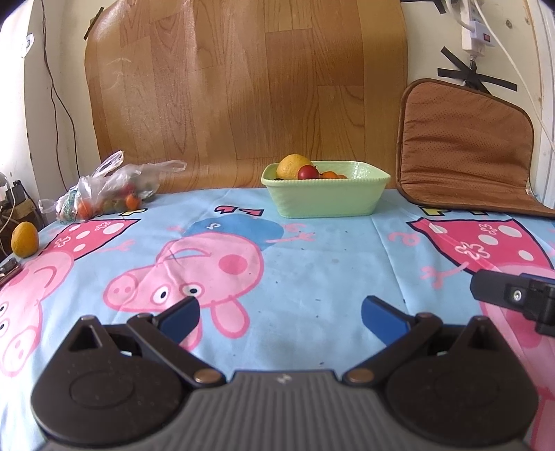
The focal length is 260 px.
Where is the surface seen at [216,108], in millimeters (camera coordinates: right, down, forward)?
(-136, -263, 465)

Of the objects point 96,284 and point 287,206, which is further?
point 287,206

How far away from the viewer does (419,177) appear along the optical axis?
1.467 feet

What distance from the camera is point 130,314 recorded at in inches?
7.11

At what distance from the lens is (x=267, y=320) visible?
17.6 cm

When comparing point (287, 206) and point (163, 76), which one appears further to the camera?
point (163, 76)

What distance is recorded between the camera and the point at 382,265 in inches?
8.77

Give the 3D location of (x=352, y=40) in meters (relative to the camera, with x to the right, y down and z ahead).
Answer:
(0.123, -0.355, 0.352)

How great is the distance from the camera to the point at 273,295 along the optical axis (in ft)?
0.657

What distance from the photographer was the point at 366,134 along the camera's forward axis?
46.1 centimetres

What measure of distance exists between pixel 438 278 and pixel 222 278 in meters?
0.193

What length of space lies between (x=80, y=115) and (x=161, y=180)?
1.249 ft

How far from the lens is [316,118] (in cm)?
45.8

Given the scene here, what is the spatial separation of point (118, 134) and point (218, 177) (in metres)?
0.308

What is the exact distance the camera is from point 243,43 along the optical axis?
387 mm

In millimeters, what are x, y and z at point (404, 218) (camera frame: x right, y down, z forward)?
(159, -26, 314)

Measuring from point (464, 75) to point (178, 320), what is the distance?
0.608m

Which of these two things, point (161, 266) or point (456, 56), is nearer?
point (161, 266)

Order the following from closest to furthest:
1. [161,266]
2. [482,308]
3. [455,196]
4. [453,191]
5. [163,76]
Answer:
[482,308], [161,266], [455,196], [453,191], [163,76]

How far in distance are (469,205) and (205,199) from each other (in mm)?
438

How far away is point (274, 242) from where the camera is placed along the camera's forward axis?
0.911 ft

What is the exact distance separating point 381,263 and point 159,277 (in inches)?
8.27

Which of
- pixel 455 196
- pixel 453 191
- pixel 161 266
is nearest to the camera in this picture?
pixel 161 266
